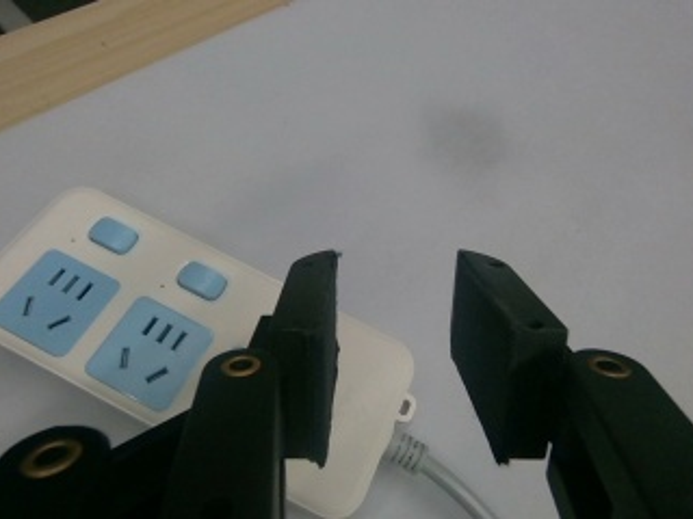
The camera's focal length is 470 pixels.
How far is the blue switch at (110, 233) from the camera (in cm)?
19.4
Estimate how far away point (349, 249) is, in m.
0.240
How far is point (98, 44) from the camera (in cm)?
30.6
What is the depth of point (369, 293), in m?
0.230
